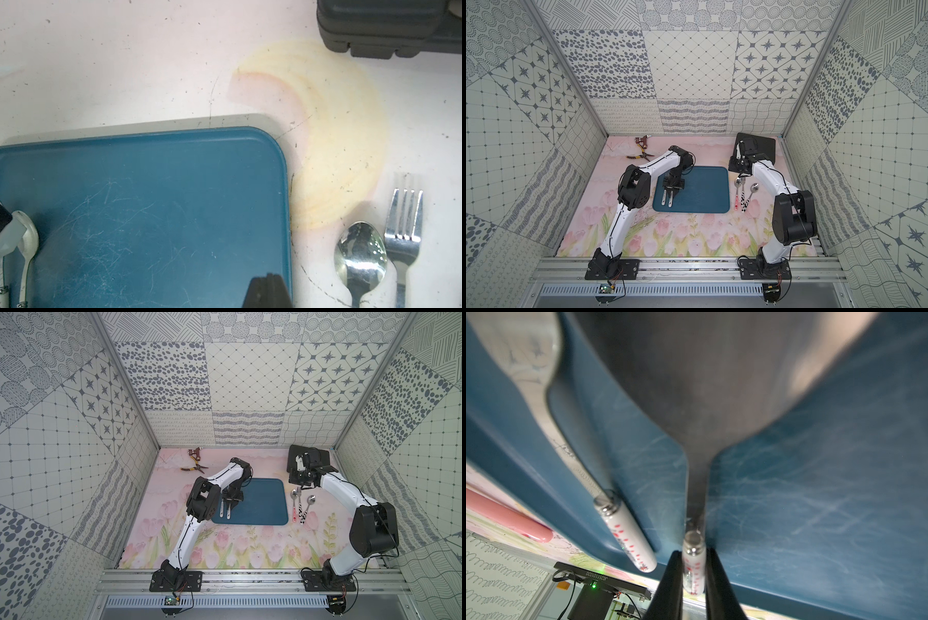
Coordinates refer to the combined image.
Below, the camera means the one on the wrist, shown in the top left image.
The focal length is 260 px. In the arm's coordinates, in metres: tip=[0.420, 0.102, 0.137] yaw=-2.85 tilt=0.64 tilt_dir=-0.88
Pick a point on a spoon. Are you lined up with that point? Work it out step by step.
Spoon: at (27, 236)
Going straight down, the gripper lands at: (305, 230)
Offset right in the image ≈ -0.299 m
Offset up in the image ≈ -0.024 m
Image right, in the arm's axes = (cos(yaw), sin(yaw)) = (cos(-2.85), sin(-2.85)) = (-0.958, -0.287)
Image up, in the arm's axes = (-sin(yaw), cos(yaw)) = (0.287, -0.958)
Move = offset right * image right + offset up * image up = -0.299 * (-0.958, -0.287) + (-0.024) * (0.287, -0.958) = (0.280, 0.109) m
Goal = tip + move = (0.420, 0.102) + (0.280, 0.109) = (0.700, 0.211) m
Length of the move = sqrt(0.280^2 + 0.109^2) = 0.300 m
Lined up (within 0.02 m)? 0.300 >= 0.02, so no
